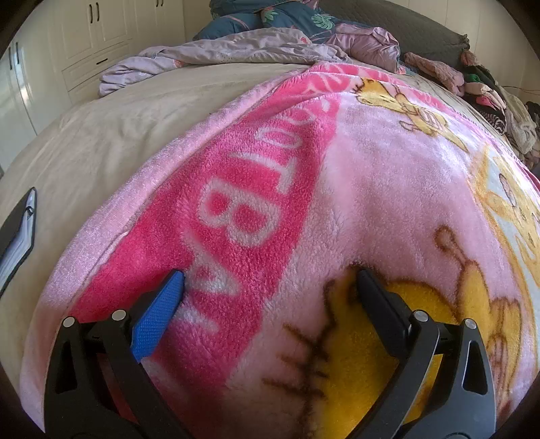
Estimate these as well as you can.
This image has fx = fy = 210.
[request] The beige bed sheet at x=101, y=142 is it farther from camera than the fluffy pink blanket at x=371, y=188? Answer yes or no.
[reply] Yes.
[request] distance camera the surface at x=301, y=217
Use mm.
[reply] About 114 millimeters from the camera.
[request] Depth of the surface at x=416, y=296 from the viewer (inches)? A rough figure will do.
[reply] Somewhere near 3 inches.
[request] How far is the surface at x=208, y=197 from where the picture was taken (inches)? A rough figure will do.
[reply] It's about 5 inches away.
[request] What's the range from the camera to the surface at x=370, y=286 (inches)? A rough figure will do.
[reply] 3 inches from the camera.
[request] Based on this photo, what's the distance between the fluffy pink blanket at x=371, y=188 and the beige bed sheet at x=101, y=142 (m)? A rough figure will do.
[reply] About 0.33 meters apart.
